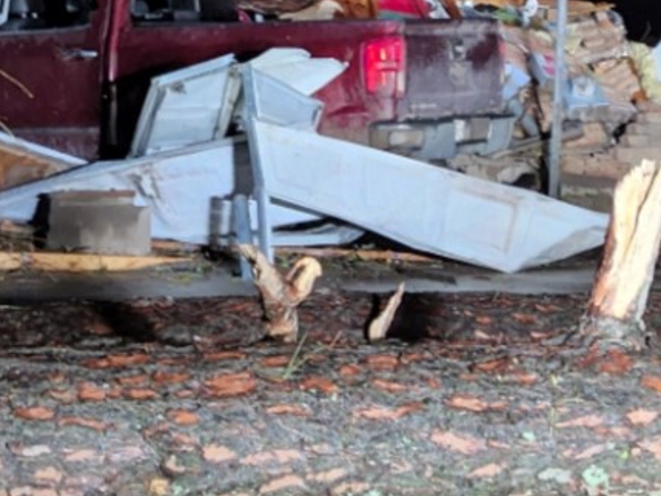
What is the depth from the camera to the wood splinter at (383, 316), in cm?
496.9
